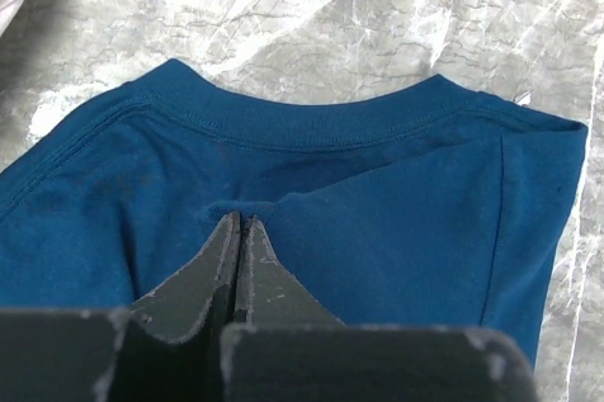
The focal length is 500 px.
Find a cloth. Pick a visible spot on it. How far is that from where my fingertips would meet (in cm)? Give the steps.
Where the fingertips would meet: at (244, 229), depth ≈ 14.9 cm
Cloth: at (414, 204), depth ≈ 25.3 cm
Forward = object depth - fingertip depth = 25.3 - 14.9 = 10.4 cm
Right of the fingertips ≈ 8.2 cm
Down from the fingertips ≈ 0.0 cm
Straight-line distance = sqrt(forward^2 + right^2 + down^2) = sqrt(10.4^2 + 8.2^2 + 0.0^2) = 13.2 cm
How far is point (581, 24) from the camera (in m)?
0.283
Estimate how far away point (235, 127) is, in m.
0.249
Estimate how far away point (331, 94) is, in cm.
26.3
